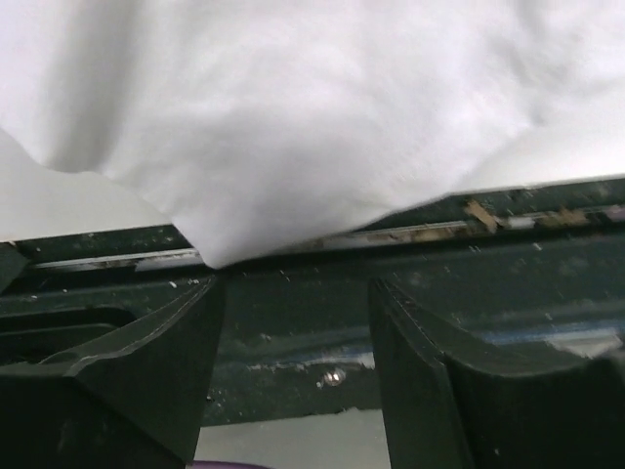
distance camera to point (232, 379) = 19.6 centimeters
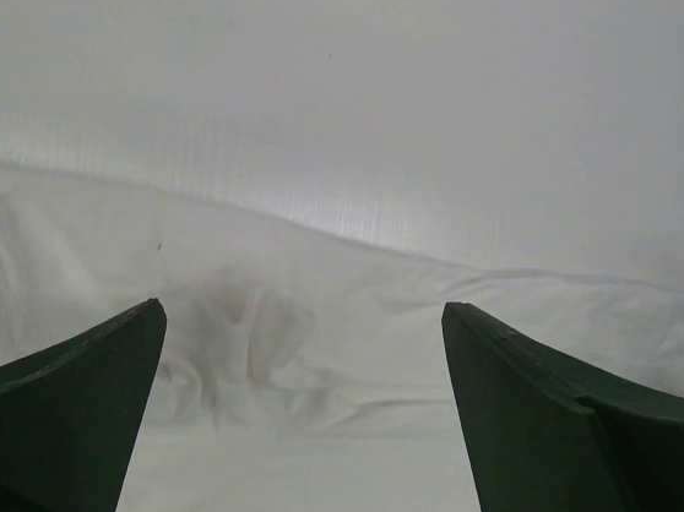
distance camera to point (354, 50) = 33.3 centimeters
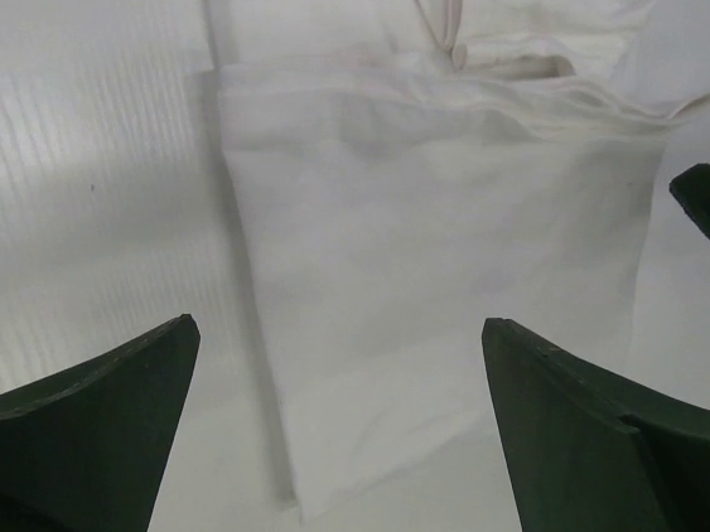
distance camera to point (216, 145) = 20.6 centimeters
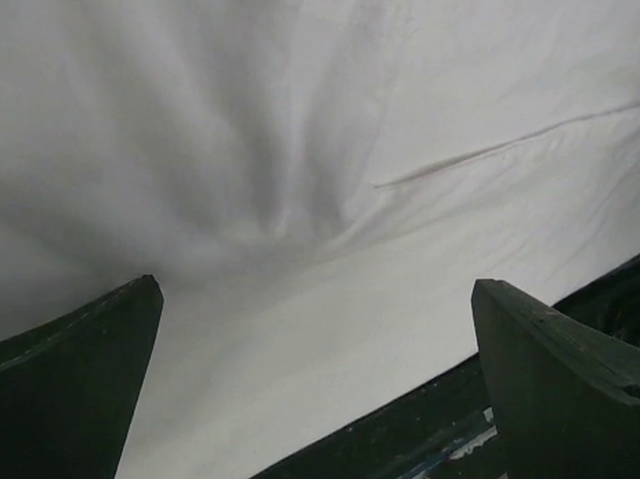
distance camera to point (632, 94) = 28.4 centimeters
